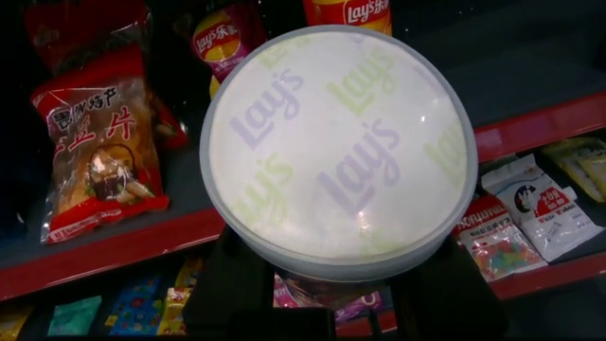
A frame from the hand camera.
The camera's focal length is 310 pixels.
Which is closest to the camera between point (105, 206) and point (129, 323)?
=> point (105, 206)
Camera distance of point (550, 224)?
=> 63.4 centimetres
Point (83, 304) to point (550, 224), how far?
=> 116.3 centimetres
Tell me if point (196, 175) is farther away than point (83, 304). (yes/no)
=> no
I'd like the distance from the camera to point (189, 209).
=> 38.1 centimetres
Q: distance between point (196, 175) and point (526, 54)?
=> 49.2 centimetres
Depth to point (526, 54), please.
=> 42.5 centimetres
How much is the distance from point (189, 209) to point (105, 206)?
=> 12.4 centimetres
